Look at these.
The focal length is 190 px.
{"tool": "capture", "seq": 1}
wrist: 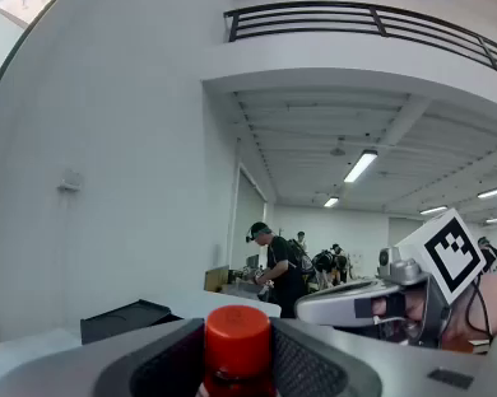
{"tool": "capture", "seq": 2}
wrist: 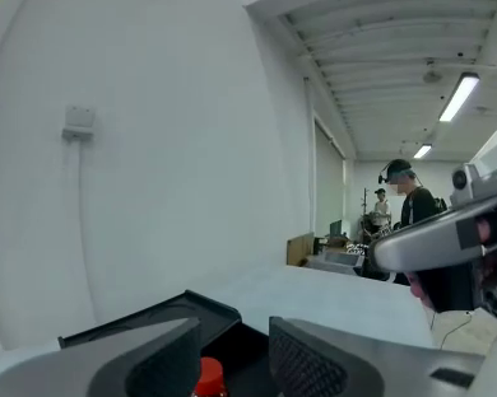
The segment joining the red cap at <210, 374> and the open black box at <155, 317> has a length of 0.19 m.
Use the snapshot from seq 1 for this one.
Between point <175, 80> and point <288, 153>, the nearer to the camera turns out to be point <175, 80>.
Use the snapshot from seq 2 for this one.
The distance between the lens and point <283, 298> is 0.47 m.
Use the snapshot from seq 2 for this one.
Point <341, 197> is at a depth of 4.30 m.
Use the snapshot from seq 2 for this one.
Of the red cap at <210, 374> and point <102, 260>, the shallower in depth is the red cap at <210, 374>.
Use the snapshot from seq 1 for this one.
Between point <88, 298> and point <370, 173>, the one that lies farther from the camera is point <370, 173>.
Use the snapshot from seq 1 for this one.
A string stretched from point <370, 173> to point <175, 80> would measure 3.82 m.
